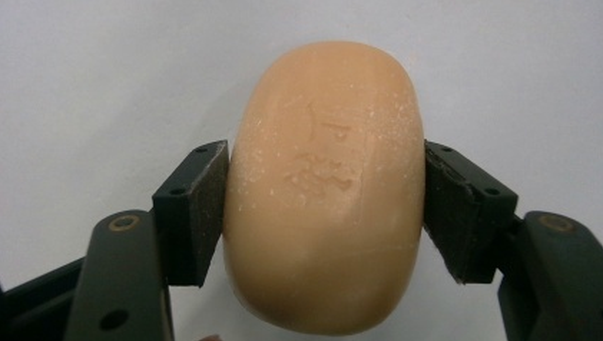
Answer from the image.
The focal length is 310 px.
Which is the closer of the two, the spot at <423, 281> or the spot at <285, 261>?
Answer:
the spot at <285, 261>
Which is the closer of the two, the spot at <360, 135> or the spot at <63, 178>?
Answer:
the spot at <360, 135>
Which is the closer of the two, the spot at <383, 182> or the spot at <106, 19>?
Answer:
the spot at <383, 182>
